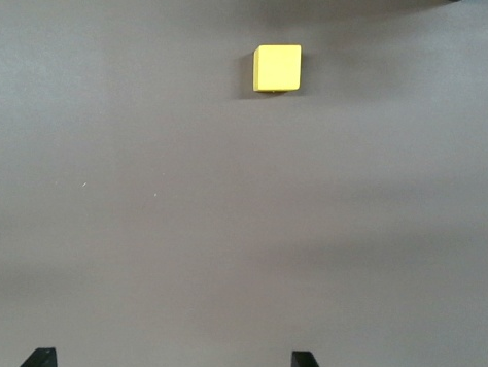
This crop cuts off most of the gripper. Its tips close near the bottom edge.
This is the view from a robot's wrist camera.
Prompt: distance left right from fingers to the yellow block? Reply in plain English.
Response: For the yellow block: 0.099 m to the right.

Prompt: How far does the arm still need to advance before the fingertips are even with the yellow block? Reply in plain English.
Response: Close to 0.329 m.

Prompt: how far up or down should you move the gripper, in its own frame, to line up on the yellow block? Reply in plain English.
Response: Shift 0.206 m up to line up.

